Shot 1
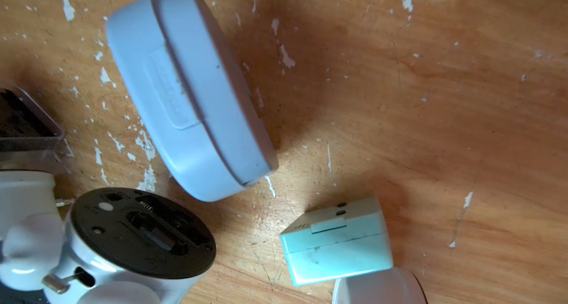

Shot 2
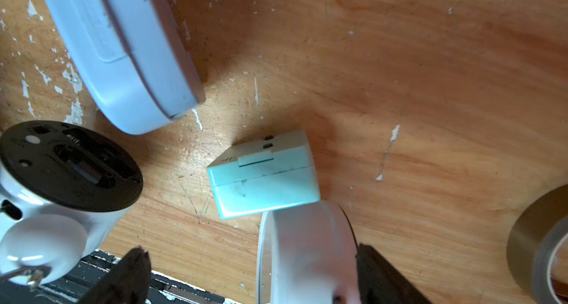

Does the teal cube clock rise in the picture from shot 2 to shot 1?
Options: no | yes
no
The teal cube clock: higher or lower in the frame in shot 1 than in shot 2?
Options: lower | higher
lower
